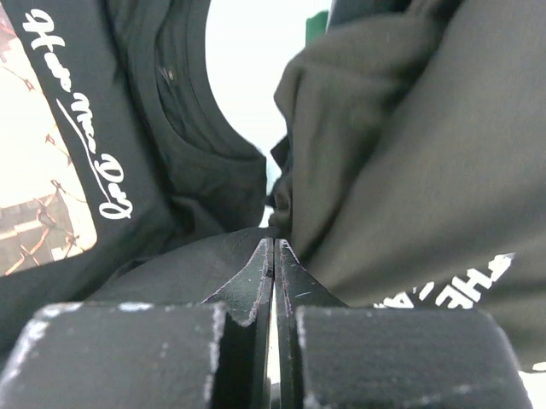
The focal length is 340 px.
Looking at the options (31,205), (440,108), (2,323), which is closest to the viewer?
(440,108)

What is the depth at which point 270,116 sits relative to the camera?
283 mm

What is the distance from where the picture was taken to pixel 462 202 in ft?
0.403

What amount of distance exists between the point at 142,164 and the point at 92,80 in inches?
3.10

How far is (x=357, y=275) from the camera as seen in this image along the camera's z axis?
5.62 inches

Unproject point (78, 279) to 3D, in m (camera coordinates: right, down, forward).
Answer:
(-0.200, 0.074, 0.332)

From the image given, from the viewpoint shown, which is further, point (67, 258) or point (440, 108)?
point (67, 258)

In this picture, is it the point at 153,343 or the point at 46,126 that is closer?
the point at 153,343

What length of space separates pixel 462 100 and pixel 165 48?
232 mm

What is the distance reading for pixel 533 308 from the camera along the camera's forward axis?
0.135 m

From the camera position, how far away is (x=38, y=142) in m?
0.292

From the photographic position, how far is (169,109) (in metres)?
0.271

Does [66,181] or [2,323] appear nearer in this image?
[66,181]

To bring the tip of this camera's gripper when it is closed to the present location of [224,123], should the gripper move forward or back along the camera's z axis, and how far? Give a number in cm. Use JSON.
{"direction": "forward", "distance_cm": 13.1}

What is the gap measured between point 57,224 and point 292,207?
0.274 metres

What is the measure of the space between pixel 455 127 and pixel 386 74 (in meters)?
0.037

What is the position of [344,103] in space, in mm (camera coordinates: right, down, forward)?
(28, -43, 138)

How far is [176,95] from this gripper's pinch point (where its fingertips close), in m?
0.181

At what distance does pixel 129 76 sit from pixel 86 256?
177mm

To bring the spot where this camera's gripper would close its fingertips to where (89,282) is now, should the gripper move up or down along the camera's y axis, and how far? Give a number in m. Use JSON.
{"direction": "down", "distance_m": 0.059}

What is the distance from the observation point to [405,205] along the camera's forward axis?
129 millimetres

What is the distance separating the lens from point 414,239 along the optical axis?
0.132 m

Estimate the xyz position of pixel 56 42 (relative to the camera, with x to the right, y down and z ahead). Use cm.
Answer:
(-17.9, -13.4, 26.8)

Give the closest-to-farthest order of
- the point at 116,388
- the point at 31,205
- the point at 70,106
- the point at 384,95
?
the point at 116,388
the point at 384,95
the point at 70,106
the point at 31,205

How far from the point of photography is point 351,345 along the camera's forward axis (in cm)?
3.1

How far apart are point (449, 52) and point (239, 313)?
110 mm

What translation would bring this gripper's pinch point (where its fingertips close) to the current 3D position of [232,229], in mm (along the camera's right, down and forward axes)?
(-40, 5, 161)
